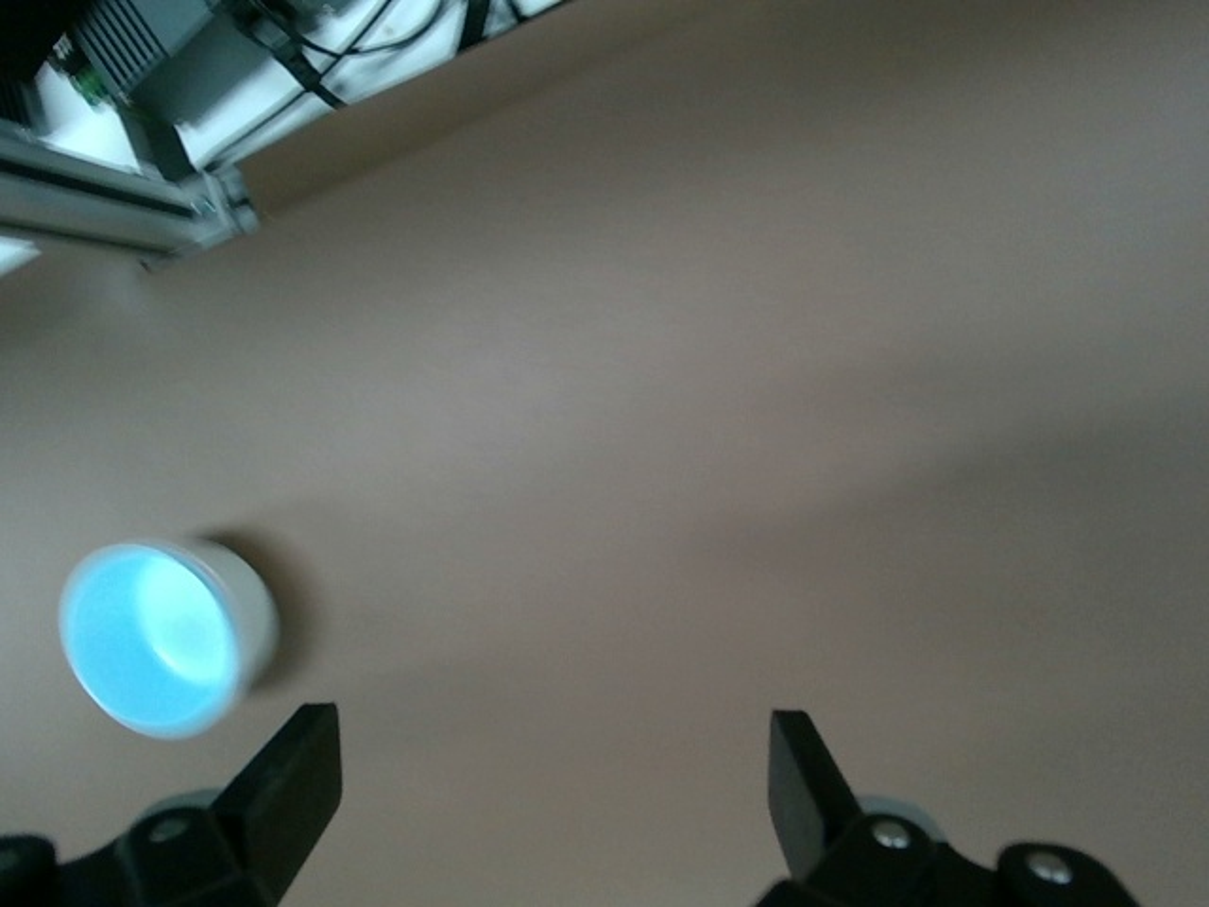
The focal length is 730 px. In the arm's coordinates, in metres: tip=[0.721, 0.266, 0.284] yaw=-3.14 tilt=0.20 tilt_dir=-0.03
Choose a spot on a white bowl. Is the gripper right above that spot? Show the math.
White bowl: pixel (252, 626)
Spot straight below the gripper: (681, 505)
Offset right in the picture ≈ -0.276 m
Offset up in the picture ≈ -0.082 m
Picture right, in the arm's axes = (cos(yaw), sin(yaw)) = (cos(-3.14), sin(-3.14)) = (-1.000, -0.002)
Picture up, in the arm's axes = (-sin(yaw), cos(yaw)) = (0.002, -1.000)
Move = offset right × picture right + offset up × picture up = -0.276 × (-1.000, -0.002) + (-0.082) × (0.002, -1.000) = (0.276, 0.083) m
New position = tip + move = (0.721, 0.266) + (0.276, 0.083) = (0.997, 0.349) m
Length of the move = √(0.276² + 0.083²) = 0.288 m
Lined up (within 0.02 m)? 0.288 ≥ 0.02, so no
